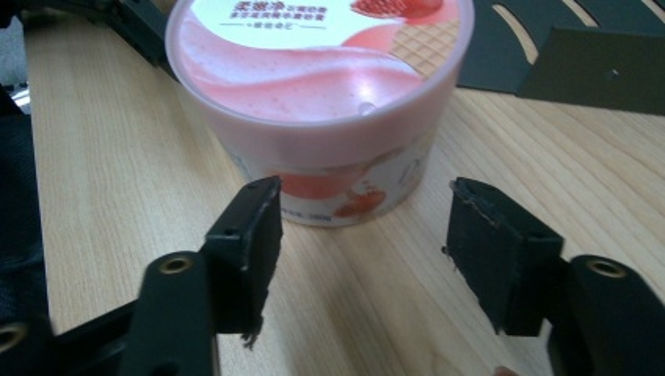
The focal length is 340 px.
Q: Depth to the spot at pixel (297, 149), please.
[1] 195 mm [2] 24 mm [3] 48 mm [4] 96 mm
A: 4
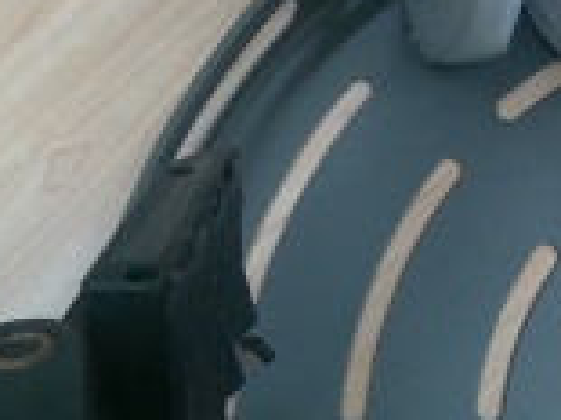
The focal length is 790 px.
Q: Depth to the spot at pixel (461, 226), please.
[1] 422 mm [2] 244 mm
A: 2
